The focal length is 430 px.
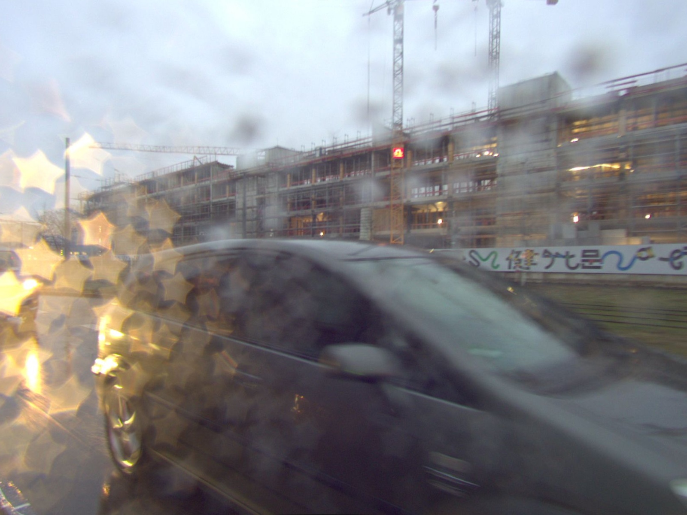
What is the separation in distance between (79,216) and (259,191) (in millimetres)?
47095

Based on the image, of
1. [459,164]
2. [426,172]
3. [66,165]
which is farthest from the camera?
[426,172]

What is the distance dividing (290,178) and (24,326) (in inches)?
2323

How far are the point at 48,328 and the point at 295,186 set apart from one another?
57.6 m

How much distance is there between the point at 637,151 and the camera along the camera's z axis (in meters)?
42.8

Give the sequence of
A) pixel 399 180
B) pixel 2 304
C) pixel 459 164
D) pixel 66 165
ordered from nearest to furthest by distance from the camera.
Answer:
pixel 2 304
pixel 66 165
pixel 459 164
pixel 399 180

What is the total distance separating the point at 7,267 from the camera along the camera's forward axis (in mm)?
10811

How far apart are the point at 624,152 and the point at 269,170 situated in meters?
46.3

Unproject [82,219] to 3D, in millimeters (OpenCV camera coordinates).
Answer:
(-15723, -2212, 25193)

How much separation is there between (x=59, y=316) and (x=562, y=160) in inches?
1803

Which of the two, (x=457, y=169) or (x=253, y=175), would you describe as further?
(x=253, y=175)

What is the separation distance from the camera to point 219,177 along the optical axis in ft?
257

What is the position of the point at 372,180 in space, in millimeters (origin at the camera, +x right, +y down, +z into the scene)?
(3822, -9824, 55968)

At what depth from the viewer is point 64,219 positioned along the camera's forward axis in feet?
95.0

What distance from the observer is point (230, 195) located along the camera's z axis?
76.6 meters

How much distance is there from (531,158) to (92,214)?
39.0 meters

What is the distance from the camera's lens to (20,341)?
23.9ft

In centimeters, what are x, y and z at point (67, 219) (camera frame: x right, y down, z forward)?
(-1918, -254, 2897)

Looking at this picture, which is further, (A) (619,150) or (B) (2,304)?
(A) (619,150)

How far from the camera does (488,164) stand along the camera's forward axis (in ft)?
156

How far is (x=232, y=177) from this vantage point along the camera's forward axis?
7308cm

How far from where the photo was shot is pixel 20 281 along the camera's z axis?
366 inches
